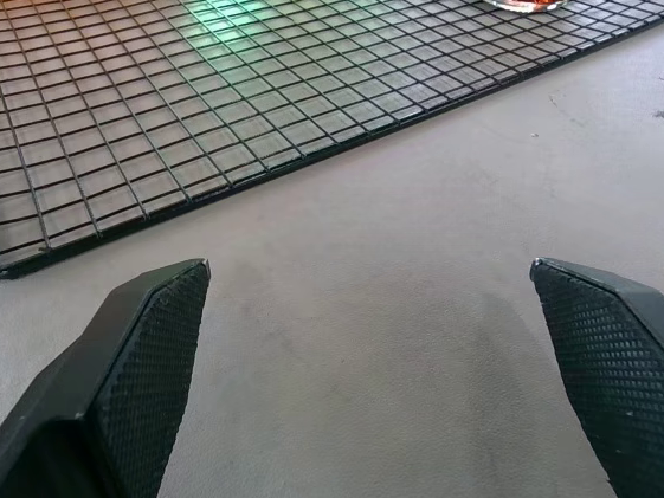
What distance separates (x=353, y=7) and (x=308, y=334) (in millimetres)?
185

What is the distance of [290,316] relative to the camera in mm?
114

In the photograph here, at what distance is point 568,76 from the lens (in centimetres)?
18.8

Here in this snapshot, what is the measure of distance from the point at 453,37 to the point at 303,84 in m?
0.079

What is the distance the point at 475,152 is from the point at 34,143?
14.8cm

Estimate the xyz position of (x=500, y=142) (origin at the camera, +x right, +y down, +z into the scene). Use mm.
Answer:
(58, -37, 160)

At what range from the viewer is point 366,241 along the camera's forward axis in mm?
130

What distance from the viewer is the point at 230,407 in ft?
0.321

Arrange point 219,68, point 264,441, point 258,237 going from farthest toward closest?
point 219,68
point 258,237
point 264,441

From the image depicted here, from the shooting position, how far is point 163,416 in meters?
0.079

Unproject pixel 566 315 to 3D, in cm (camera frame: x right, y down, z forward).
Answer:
(4.4, 1.3, 8.8)

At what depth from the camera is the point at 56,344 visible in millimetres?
106

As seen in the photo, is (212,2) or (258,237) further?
(212,2)

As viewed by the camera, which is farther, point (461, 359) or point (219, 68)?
point (219, 68)

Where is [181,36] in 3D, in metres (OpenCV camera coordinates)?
(-0.067, -0.096, 0.208)

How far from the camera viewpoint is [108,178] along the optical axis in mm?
143

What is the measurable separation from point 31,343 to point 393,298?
0.280 feet

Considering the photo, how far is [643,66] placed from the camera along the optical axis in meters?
0.193

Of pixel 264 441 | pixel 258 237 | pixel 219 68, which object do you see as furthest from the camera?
pixel 219 68

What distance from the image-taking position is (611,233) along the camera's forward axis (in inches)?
5.17

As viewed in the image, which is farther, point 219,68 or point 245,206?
point 219,68

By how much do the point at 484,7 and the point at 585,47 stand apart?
5.6 cm

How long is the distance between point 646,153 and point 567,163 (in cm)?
2.9
